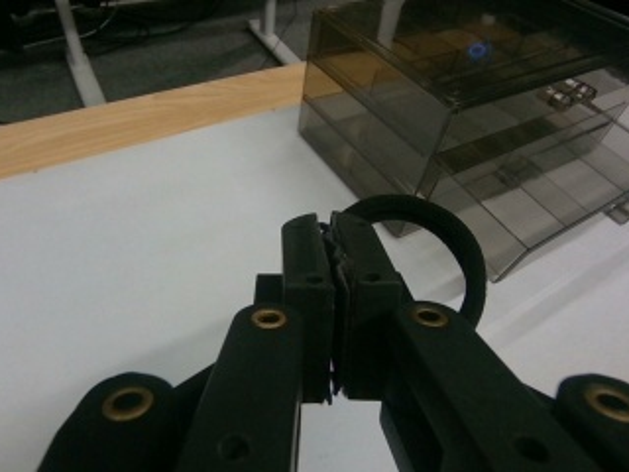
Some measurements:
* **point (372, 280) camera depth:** 3.2 inches
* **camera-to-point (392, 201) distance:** 5.3 inches
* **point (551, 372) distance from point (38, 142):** 16.2 inches
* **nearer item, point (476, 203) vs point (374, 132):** point (476, 203)
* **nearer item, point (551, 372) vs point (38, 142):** point (551, 372)
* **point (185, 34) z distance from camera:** 67.7 inches
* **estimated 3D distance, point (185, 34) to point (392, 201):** 73.7 inches
